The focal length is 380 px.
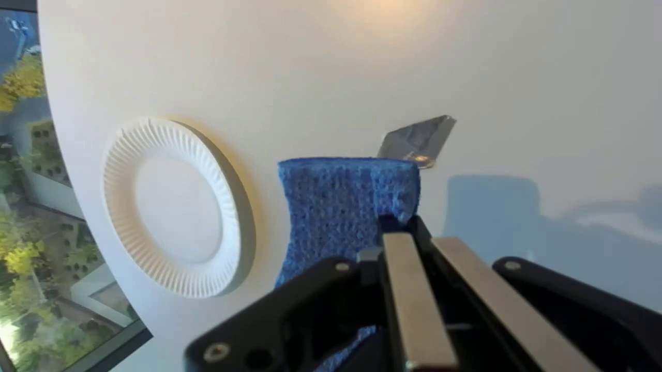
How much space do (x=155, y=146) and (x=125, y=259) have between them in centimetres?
21.7

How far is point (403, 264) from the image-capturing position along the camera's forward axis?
11.8 cm

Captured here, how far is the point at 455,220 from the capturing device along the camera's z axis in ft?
1.079

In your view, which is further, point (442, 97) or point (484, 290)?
point (442, 97)

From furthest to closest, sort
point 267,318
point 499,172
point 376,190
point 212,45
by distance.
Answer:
point 212,45, point 499,172, point 376,190, point 267,318

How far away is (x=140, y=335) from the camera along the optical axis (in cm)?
165.6

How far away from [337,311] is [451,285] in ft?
0.119

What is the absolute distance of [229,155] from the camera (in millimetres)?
415

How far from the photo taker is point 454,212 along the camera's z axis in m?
0.327

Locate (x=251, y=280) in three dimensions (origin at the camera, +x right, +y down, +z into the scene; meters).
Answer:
(-0.100, 0.113, 0.464)

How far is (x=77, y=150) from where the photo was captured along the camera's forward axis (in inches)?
20.71

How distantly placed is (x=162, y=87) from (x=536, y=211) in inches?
15.67

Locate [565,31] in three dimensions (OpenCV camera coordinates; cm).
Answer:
(15.7, -10.6, 25.6)

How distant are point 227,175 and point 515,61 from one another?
11.32 inches

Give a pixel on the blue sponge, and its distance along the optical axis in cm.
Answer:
(331,206), 18.0 cm

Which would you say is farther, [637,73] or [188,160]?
[188,160]

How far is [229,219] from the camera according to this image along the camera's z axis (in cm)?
42.0

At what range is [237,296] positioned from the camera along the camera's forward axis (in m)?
0.486
